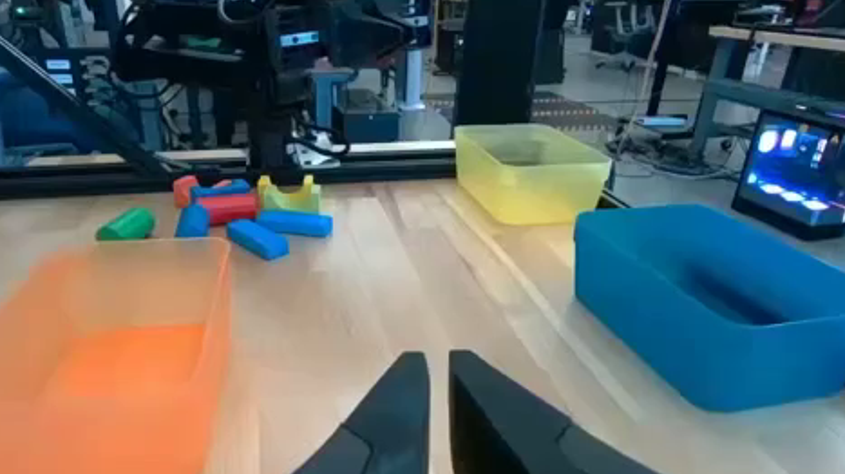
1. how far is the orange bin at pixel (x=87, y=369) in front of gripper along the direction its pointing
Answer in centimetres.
25.2 centimetres
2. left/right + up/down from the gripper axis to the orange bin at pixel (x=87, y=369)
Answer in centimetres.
left 20.5 centimetres and down 13.6 centimetres
